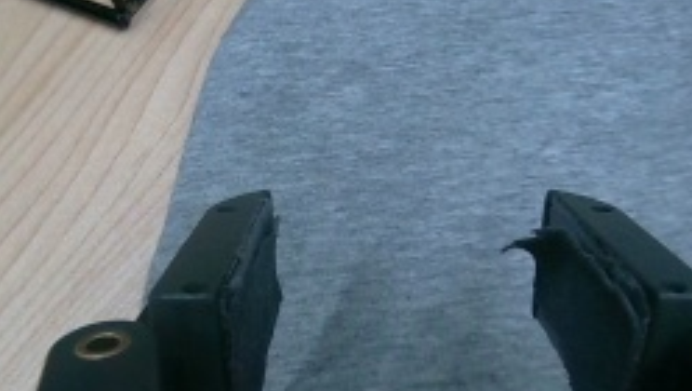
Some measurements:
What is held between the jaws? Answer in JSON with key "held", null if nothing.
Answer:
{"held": null}
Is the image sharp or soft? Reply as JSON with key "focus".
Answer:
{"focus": "soft"}
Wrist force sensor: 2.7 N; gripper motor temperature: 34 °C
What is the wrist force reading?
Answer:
The wrist force sensor reads 2.7 N.
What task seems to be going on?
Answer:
The robot may be about to handle the fabric below it, but the exact task isn't clear from this photo.
Now find how far the grey cloth located at (612, 82) is from point (601, 316). [mm] Answer in JSON.
Answer:
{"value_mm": 87}
Point (213, 235) and point (54, 74): which of them is farther from the lens? Answer in JSON.
Answer:
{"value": "point (54, 74)"}
